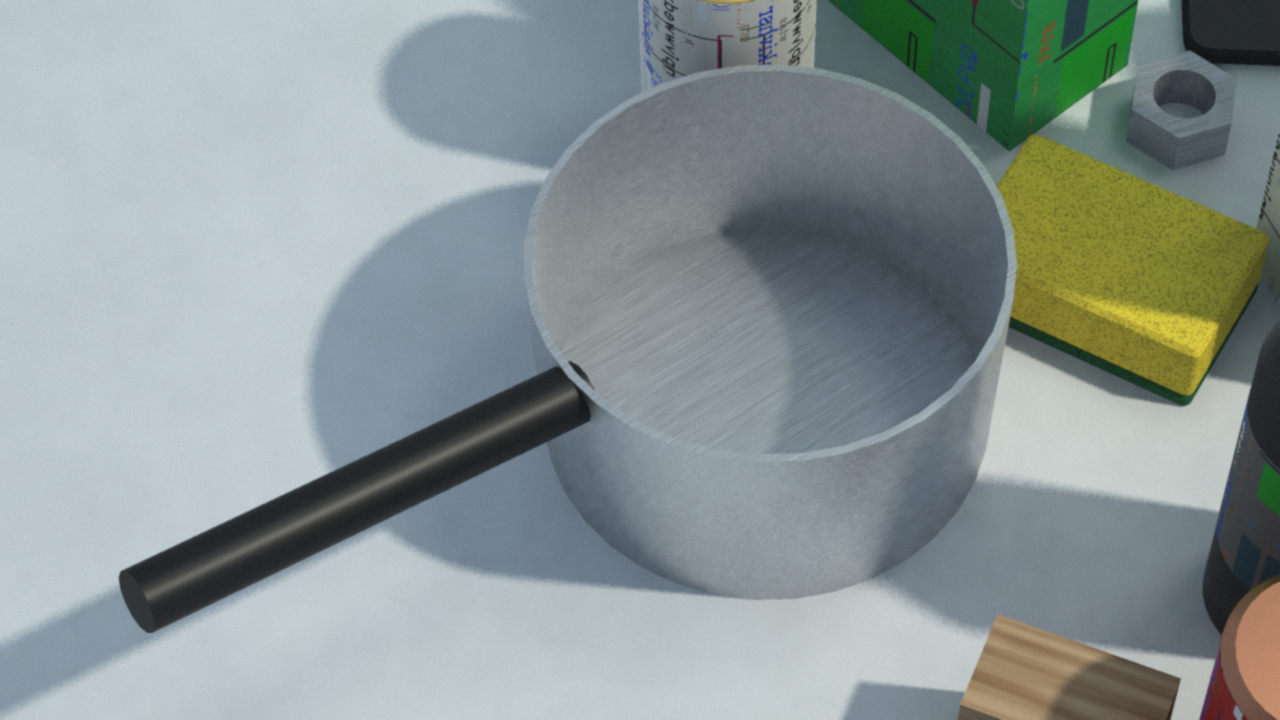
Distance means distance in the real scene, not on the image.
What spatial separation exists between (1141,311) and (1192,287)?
2.2cm

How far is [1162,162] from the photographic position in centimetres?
120.8

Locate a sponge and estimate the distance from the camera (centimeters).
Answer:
(1125, 269), 113.9 centimeters

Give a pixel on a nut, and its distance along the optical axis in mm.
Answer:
[1183,88], 1219 mm

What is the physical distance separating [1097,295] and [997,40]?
11.0cm

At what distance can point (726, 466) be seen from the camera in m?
1.029

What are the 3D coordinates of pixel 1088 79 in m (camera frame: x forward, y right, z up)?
(1.220, 0.176, 0.110)

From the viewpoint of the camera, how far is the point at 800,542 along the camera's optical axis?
3.508 ft

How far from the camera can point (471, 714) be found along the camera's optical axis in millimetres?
1080

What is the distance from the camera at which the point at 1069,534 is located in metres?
1.116

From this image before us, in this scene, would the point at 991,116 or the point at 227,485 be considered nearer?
the point at 227,485

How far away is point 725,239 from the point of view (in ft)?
3.899

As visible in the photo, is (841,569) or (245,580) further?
(841,569)

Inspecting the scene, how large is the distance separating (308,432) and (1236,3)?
0.411 meters

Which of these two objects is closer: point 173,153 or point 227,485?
point 227,485

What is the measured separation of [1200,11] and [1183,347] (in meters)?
0.185

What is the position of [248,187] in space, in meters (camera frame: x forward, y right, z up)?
(1.213, -0.153, 0.067)

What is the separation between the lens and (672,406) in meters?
1.146

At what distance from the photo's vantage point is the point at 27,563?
3.669 feet
